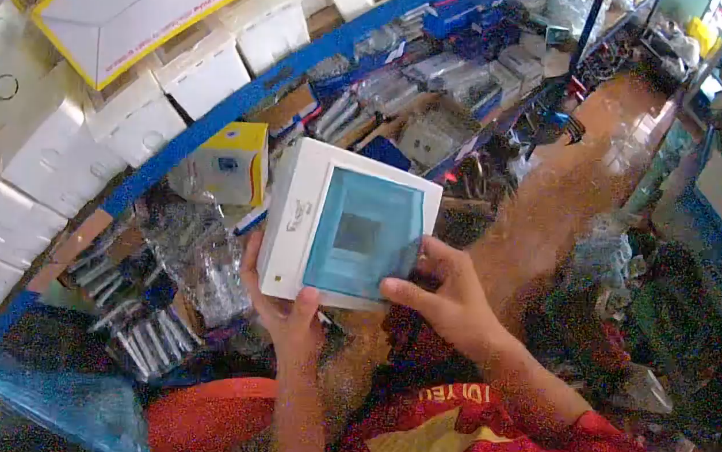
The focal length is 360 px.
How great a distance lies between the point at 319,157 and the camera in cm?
29.8

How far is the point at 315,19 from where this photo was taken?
33.6 cm

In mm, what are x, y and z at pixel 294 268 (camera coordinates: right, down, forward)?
(-58, 37, 303)

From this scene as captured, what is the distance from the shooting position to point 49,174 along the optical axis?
23.8 centimetres

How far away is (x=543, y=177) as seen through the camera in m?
1.518

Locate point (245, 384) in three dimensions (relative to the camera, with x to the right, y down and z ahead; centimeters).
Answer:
(-24.4, 34.6, 68.7)

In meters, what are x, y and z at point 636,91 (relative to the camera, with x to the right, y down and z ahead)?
(1.745, -0.810, 1.593)

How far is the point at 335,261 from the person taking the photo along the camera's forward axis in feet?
1.068

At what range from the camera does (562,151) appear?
1.522m

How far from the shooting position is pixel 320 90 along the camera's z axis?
0.779 metres

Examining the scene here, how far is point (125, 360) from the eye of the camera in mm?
640

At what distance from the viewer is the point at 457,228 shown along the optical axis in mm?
1446

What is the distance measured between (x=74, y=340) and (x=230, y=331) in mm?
399
